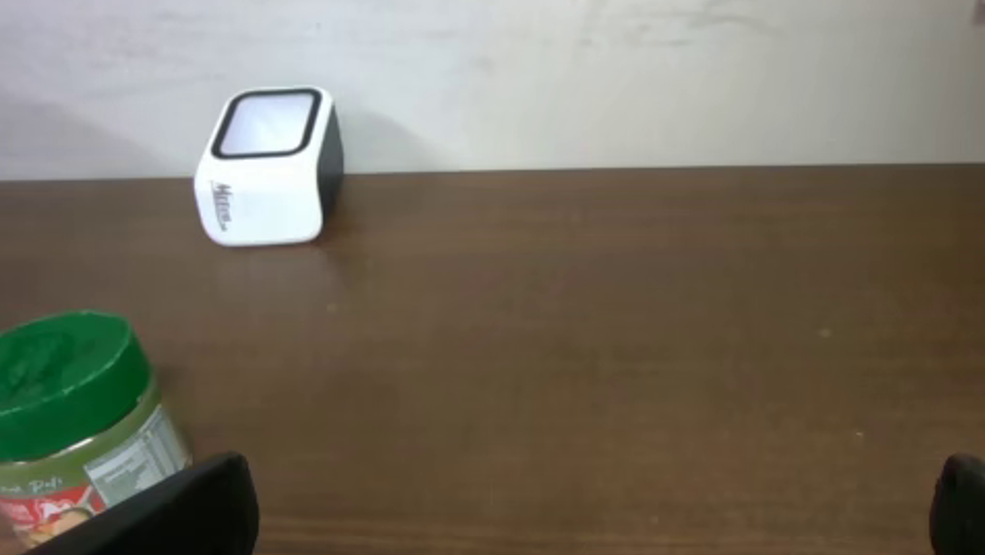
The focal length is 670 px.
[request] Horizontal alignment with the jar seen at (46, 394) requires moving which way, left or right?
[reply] left
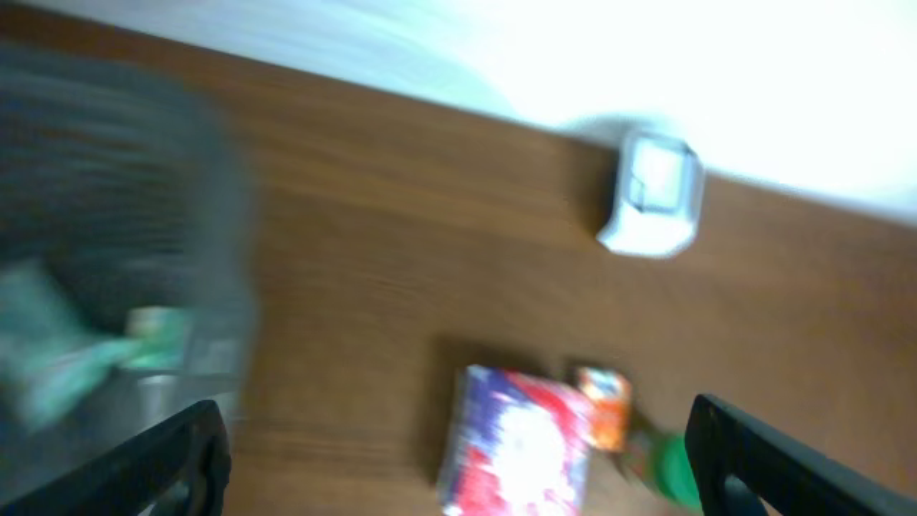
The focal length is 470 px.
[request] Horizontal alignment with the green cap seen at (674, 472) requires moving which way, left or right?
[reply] right
